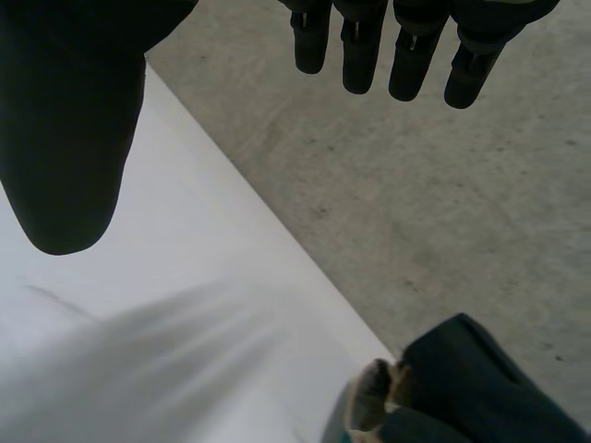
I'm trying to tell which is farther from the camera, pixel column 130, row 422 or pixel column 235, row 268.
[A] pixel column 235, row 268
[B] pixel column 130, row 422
[A]

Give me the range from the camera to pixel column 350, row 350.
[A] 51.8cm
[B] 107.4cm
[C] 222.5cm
[A]

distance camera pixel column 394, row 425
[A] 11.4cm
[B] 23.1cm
[B]

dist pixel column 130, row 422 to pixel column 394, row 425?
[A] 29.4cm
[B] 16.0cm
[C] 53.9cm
[B]

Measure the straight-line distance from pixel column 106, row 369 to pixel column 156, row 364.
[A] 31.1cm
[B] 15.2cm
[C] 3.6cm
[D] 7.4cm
[C]

